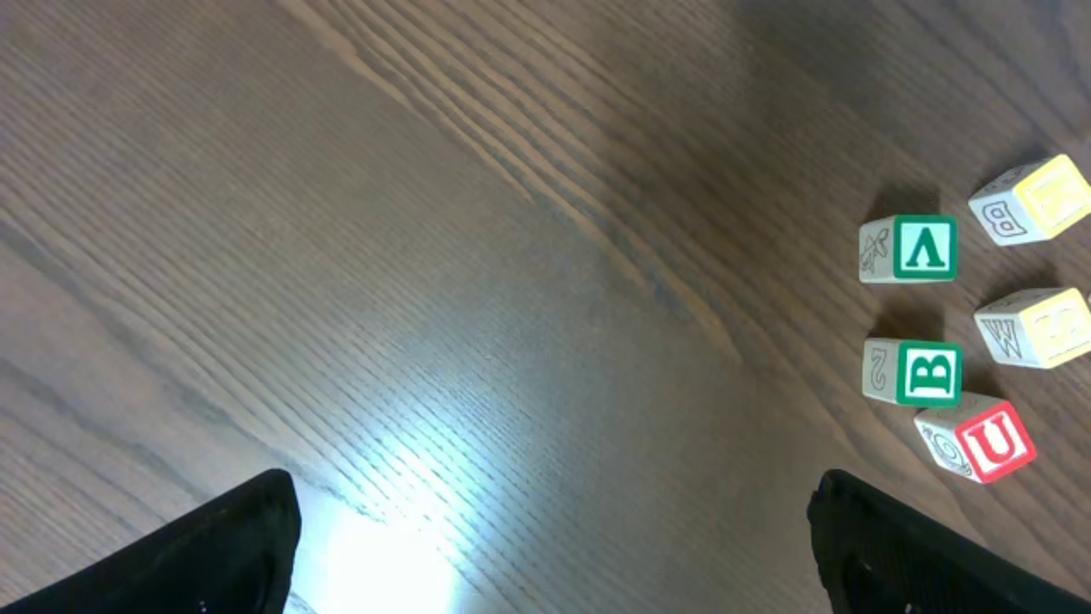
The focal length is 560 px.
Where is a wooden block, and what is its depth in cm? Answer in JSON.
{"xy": [975, 435], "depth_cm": 25.7}
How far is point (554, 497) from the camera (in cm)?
29.2
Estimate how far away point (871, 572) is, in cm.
7.5
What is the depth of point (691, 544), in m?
0.29
